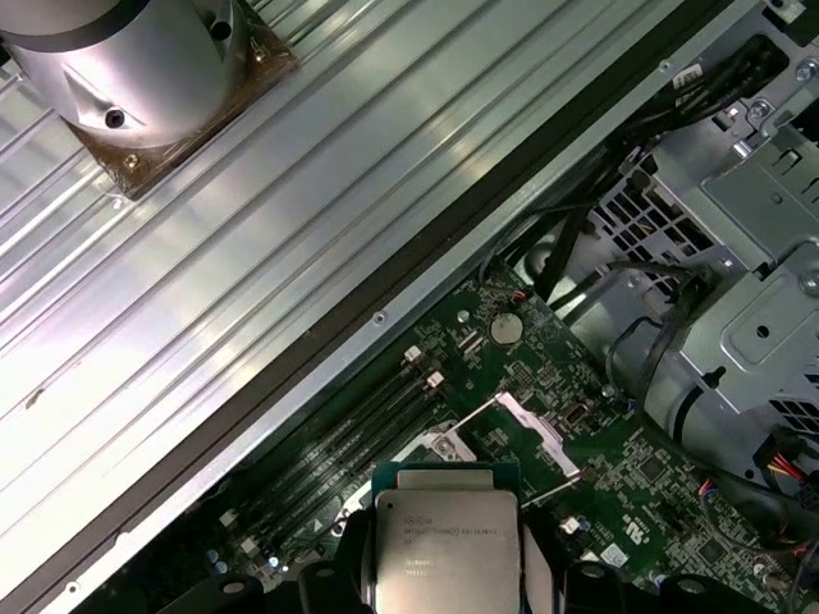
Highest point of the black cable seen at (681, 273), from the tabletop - 0.073m
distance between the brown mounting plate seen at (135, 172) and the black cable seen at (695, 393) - 0.408m
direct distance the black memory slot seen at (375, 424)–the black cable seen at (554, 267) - 0.154m
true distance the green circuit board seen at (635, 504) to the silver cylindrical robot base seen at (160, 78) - 0.396m
